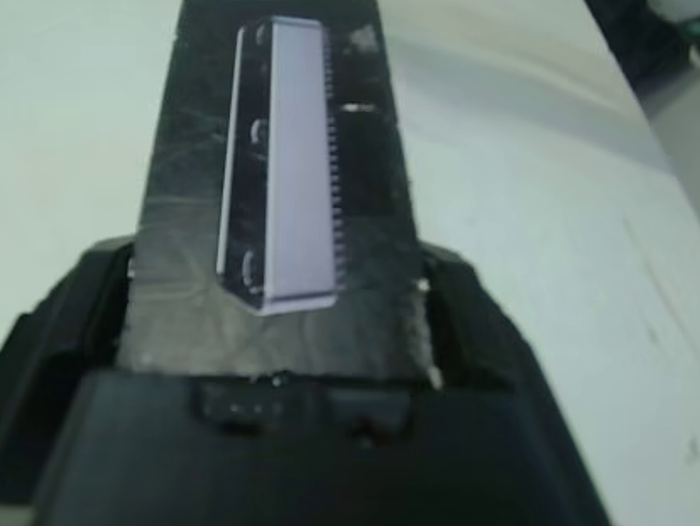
> depth from camera for the spot at (153,104)
approx. 8.6 in
> Need to know if the spot at (191,281) is further from the camera than the spot at (614,273).
no
> Of the two, the spot at (499,173) and the spot at (32,276), which is closest to the camera?
the spot at (32,276)
> Find the distance between the spot at (222,234) and the camera.
approx. 3.6 in
